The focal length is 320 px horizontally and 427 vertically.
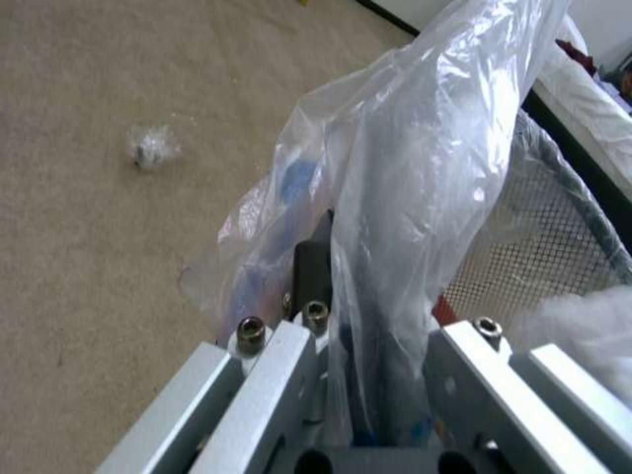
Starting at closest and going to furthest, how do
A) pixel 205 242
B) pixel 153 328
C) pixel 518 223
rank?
pixel 518 223 < pixel 153 328 < pixel 205 242

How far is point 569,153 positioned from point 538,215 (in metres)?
2.391

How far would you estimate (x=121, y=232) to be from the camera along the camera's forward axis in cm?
57.9

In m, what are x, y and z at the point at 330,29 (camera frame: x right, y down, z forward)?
(0.077, -0.821, 1.695)

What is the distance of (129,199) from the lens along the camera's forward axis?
0.619 metres

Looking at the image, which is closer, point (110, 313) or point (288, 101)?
point (110, 313)

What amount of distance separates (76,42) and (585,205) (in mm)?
979

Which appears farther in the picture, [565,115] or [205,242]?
[565,115]

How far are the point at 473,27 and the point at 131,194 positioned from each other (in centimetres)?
66.9

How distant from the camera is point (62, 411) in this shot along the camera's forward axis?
1.374 feet

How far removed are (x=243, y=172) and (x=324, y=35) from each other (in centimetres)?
104.1

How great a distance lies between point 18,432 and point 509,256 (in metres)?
0.548

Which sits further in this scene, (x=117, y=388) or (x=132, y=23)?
(x=132, y=23)

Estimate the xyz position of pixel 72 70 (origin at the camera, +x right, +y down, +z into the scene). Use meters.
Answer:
(-0.542, -0.276, 0.705)

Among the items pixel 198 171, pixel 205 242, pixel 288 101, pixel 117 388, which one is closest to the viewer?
pixel 117 388

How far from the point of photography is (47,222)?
1.715 feet

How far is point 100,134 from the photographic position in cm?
65.9

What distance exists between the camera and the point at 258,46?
1.194 metres

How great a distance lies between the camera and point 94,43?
2.554 ft

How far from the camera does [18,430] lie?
390 millimetres

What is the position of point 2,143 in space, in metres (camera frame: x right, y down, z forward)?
(-0.544, -0.121, 0.550)

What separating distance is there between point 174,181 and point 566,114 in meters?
2.401

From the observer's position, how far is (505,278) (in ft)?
0.650
